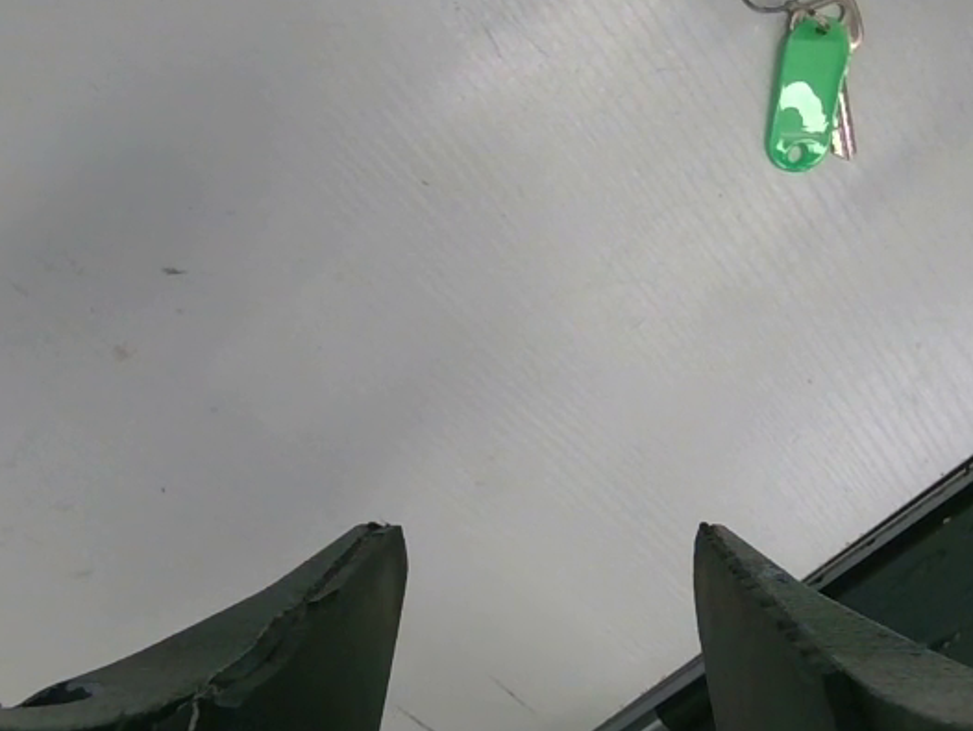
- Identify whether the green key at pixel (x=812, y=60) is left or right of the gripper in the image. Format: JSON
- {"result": "right"}
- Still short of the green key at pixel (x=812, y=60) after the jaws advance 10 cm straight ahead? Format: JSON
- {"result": true}
